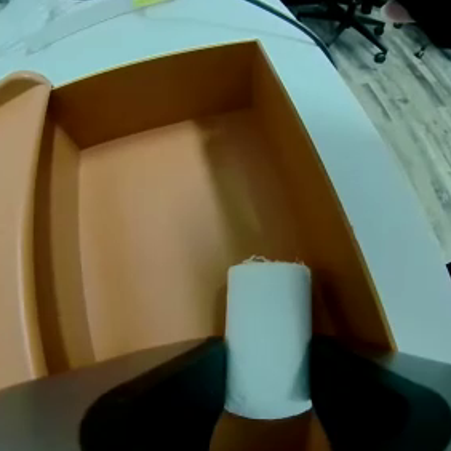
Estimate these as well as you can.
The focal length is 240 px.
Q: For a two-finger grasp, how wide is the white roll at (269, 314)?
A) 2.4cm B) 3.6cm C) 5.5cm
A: B
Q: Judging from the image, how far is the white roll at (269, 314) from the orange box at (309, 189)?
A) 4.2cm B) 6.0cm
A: B
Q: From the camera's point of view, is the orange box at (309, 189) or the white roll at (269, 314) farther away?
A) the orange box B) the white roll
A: A
